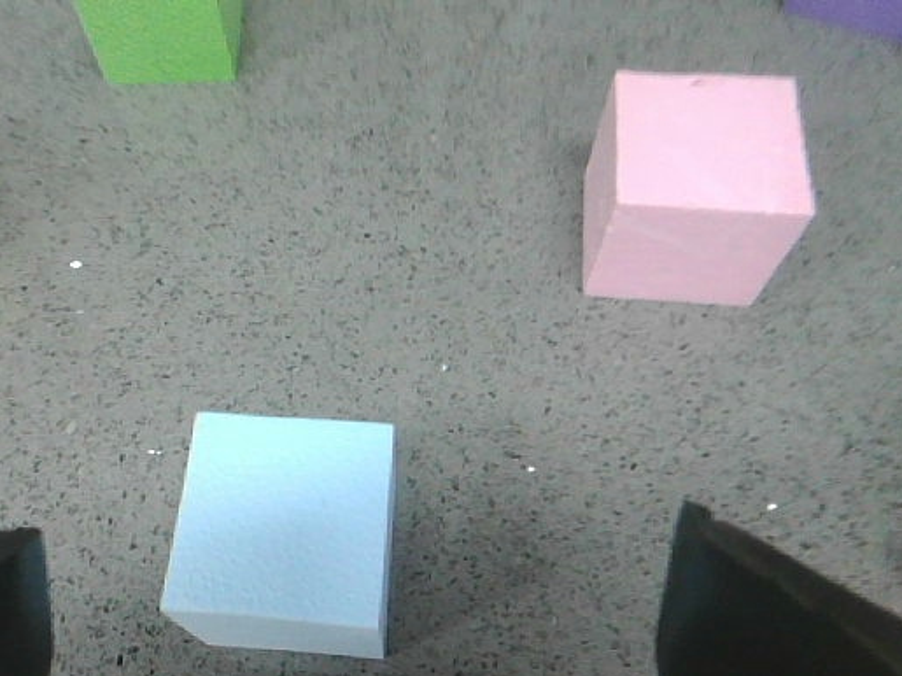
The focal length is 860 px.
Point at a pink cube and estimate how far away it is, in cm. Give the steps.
Pixel: (697, 193)
Edges: (694, 302), (704, 75)
Apparent size = √((704 − 694)² + (302 − 75)²) = 227 px
True size ≈ 8.1 cm
Depth = focal length × true size ÷ apparent size = 860 × 8.1 ÷ 227 = 30.7 cm
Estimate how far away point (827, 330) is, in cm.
32.3
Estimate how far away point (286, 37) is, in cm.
40.7
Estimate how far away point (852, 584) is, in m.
0.283
